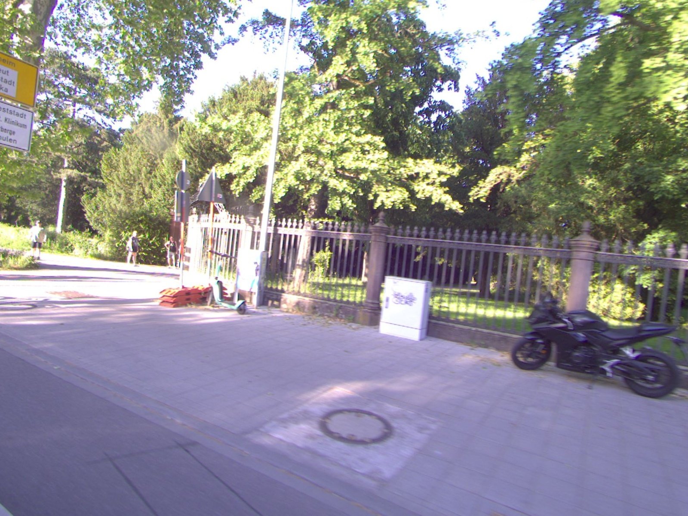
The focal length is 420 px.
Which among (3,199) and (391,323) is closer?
(391,323)

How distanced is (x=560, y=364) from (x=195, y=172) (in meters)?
28.9

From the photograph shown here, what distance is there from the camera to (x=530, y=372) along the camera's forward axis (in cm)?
613

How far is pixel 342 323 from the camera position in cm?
869

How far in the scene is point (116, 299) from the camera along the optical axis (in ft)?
30.4

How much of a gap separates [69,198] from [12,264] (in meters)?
66.8

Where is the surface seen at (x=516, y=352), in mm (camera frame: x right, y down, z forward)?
(2476, 1301, 6032)

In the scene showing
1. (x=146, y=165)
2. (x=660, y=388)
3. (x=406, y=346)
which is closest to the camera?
(x=660, y=388)

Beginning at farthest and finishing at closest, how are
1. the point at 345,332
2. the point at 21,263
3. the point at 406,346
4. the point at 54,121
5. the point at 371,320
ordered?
1. the point at 54,121
2. the point at 21,263
3. the point at 371,320
4. the point at 345,332
5. the point at 406,346

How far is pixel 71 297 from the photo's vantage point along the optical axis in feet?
30.3

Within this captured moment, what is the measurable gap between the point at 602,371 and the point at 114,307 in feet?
27.6

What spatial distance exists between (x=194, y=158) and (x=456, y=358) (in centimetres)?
3133

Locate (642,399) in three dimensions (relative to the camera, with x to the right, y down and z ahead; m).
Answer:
(3.80, 1.73, 5.35)

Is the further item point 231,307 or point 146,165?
point 146,165

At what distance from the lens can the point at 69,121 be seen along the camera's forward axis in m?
13.2

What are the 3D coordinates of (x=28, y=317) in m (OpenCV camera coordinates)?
(-5.22, 0.96, 7.02)

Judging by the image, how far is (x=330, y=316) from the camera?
9.09 m

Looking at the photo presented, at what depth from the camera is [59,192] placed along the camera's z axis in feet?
231

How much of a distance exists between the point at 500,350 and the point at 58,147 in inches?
565

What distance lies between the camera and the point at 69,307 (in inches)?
322

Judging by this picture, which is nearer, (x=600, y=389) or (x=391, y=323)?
(x=600, y=389)

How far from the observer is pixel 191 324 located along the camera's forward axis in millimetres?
7546

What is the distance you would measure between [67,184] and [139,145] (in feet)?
93.3
